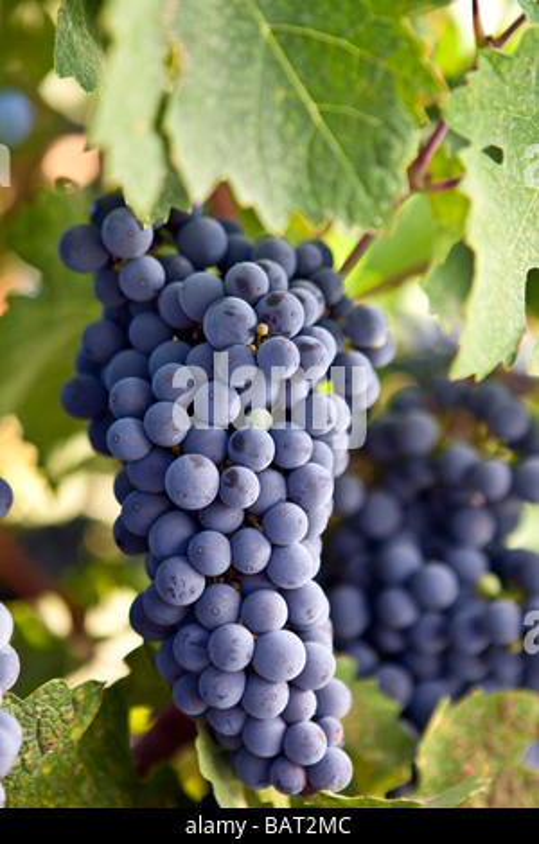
Query: What's the z-distance of the bunch of grapes near (227, 469) from the camera? Measure in m. Format: JSON
Result: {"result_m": 0.348}
Query: From end to end, how long is the bunch of grapes near (227, 469)? Measure in m. Format: JSON
Result: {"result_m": 0.155}
